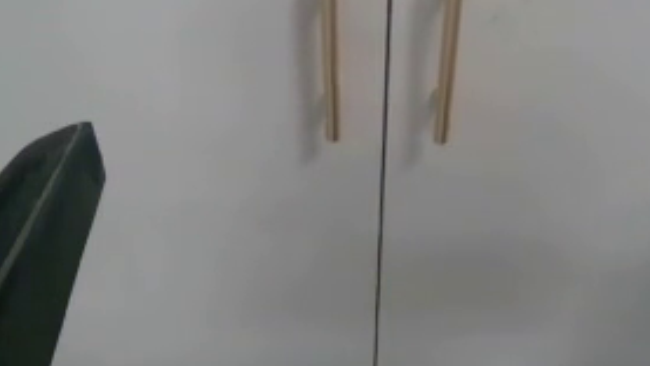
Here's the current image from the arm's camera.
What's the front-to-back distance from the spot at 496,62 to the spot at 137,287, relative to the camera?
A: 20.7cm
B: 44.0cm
A
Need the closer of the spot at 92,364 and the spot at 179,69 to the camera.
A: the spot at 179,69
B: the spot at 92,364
A
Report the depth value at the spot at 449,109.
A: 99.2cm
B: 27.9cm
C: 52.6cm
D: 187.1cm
C
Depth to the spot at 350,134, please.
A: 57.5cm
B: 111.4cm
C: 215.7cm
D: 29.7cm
A
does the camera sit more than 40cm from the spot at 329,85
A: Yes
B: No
A
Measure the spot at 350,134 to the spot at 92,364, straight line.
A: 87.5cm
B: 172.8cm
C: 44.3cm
C
